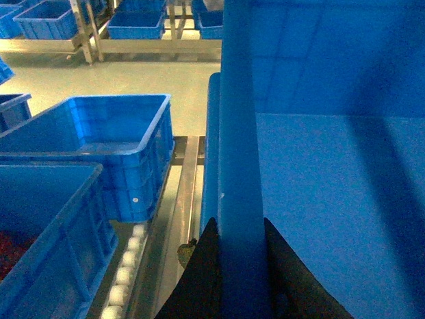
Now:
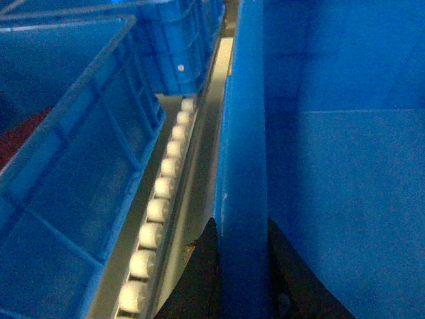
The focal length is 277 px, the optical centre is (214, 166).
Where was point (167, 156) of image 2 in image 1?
[116, 282]
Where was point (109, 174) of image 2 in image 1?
[60, 306]
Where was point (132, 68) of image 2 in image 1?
[94, 205]
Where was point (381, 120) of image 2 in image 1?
hidden
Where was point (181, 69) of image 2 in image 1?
[135, 201]
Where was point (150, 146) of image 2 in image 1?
[101, 273]
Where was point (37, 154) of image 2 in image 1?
[4, 298]
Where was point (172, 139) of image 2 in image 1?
[122, 265]
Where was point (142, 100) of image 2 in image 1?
[99, 231]
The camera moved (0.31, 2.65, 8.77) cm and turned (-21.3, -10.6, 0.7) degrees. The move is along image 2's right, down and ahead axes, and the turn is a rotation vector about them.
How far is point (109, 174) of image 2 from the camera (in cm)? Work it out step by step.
In image 1: (60, 306)
Lens distortion: small
Without the rotation = (60, 306) rotated by (21.3, 10.6, -0.7) degrees = (134, 188)
Disparity in x = 134 − 109 = 25 px
Pixels from centre = 134 − 214 = -80 px
Depth = (focal length × move right − pixels from centre × move ahead) / disparity = (277 × 0.31 − (-80) × 8.77) / 25 = (85.87 − (-701.6)) / 25 = 787.47 / 25 = 31.5 cm
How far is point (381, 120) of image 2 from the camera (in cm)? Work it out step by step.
In image 1: hidden, so can't triangulate
Depth ≈ 29.4 cm
